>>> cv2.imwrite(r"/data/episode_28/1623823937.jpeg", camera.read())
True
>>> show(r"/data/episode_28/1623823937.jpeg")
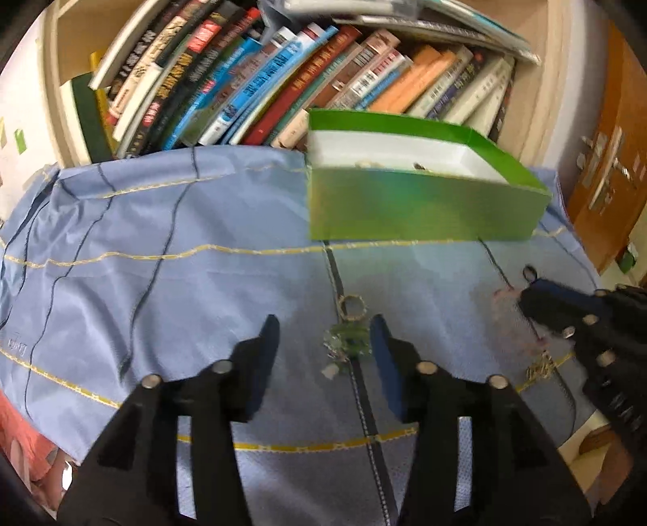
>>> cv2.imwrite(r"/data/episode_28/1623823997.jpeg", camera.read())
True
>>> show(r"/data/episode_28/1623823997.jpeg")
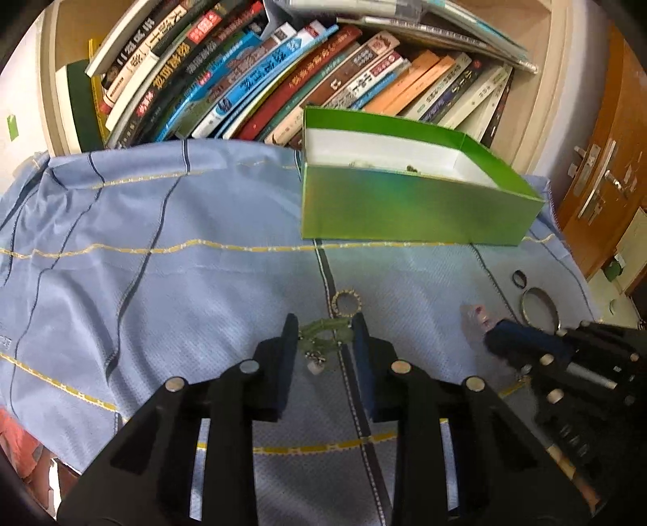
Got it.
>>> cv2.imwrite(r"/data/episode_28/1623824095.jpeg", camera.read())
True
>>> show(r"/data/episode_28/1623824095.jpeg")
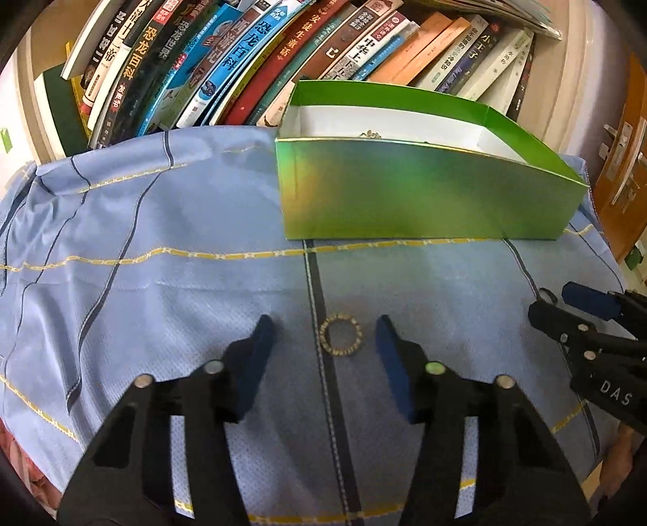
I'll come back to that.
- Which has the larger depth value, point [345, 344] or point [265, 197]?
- point [265, 197]
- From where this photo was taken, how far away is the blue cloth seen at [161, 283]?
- 14.0 cm
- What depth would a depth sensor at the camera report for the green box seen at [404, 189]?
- 13.7 cm
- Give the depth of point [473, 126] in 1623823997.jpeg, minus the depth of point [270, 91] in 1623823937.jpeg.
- 5.8 cm
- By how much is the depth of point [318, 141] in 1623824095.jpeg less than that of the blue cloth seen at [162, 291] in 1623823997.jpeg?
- 5.2 cm
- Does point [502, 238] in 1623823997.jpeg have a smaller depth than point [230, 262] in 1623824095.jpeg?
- nope
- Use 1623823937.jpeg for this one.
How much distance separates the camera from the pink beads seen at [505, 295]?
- 18.4 cm
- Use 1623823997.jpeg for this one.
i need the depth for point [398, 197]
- 19.1 cm
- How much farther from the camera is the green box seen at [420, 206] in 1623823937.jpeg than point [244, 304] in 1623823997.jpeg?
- 3.1 cm
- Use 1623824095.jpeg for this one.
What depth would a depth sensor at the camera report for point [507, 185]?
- 13.0 cm
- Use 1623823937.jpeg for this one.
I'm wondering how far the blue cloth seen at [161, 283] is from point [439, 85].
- 44.9 cm
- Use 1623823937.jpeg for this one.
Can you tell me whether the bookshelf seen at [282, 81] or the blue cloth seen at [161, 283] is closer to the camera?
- the blue cloth
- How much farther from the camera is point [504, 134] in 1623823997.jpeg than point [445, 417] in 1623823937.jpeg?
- 27.7 cm
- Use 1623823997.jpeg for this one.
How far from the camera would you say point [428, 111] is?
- 32.4 cm
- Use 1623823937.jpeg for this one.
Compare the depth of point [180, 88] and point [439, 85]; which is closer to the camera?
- point [180, 88]
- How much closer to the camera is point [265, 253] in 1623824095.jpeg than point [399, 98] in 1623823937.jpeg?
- 14.5 cm
